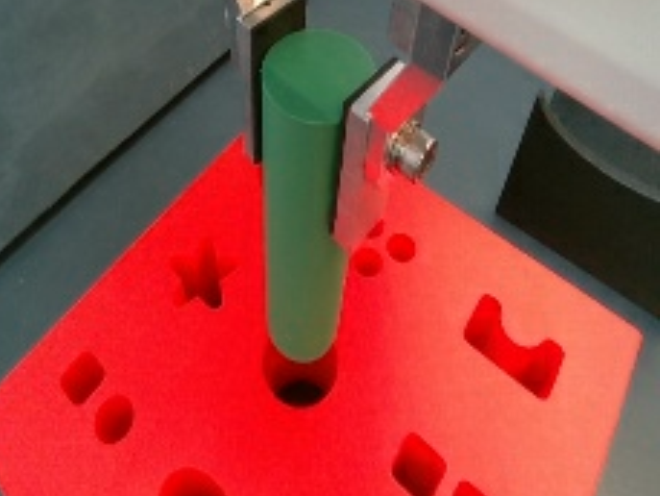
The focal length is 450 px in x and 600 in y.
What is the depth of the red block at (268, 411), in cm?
19.9
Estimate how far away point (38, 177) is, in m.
0.322
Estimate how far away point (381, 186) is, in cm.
12.2
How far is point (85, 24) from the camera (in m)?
0.341
